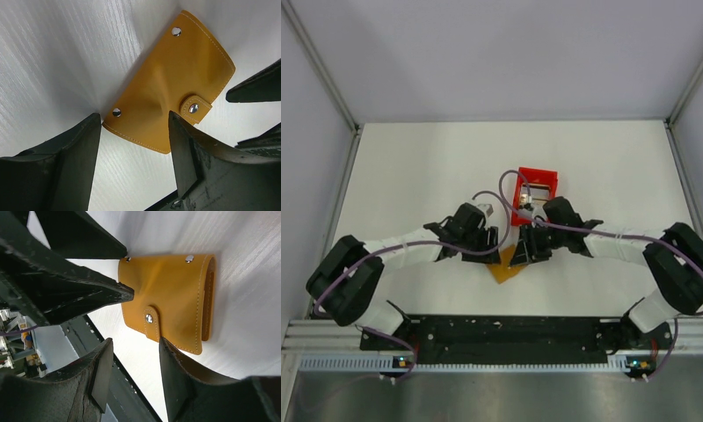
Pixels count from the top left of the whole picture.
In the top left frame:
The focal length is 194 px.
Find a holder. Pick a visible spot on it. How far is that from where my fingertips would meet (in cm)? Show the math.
Where the fingertips would meet: pixel (133, 117), depth ~ 14.9 cm
Holder: pixel (169, 82), depth ~ 15.0 cm
Ahead = object depth - fingertip depth = 15.0 - 14.9 = 0.1 cm
Right of the fingertips ~ 2.8 cm
Down from the fingertips ~ -2.7 cm
Total distance = sqrt(ahead**2 + right**2 + down**2) = sqrt(0.1**2 + 2.8**2 + (-2.7)**2) = 3.9 cm
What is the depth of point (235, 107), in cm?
22.1
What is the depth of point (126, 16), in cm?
12.8
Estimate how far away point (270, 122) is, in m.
0.270
